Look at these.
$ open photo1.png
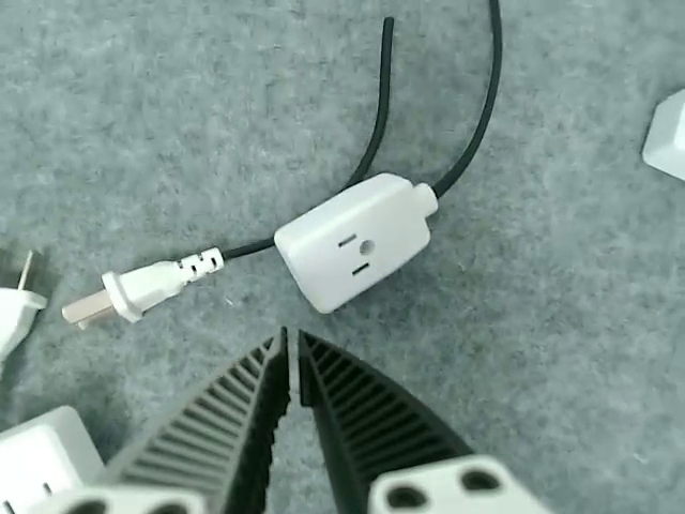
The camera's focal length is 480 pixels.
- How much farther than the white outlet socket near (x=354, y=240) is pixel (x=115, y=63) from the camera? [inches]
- 1.1 inches
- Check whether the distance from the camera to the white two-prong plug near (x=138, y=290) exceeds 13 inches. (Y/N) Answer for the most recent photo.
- N
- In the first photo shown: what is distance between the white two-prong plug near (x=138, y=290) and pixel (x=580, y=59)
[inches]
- 7.8 inches
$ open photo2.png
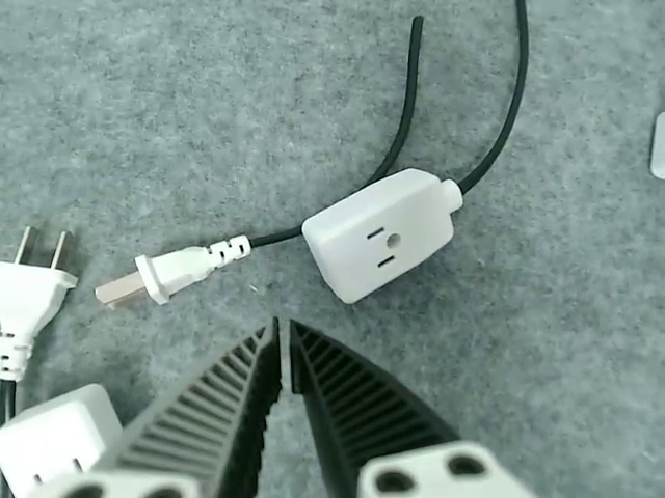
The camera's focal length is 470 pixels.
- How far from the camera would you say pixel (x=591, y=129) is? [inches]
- 7.8 inches
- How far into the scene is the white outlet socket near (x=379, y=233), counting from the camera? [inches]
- 6.2 inches
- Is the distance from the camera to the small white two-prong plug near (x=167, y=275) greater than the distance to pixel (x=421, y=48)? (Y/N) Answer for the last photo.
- N
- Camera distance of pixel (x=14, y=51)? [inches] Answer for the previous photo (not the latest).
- 7.3 inches
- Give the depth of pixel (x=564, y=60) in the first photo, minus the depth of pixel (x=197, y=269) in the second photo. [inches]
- 1.7 inches
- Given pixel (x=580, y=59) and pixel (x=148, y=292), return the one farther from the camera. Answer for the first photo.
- Pixel (x=580, y=59)
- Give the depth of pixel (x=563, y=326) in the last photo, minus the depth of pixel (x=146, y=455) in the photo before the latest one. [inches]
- 4.0 inches
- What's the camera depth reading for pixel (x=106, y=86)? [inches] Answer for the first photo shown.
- 7.3 inches
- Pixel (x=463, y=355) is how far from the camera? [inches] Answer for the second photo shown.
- 7.1 inches
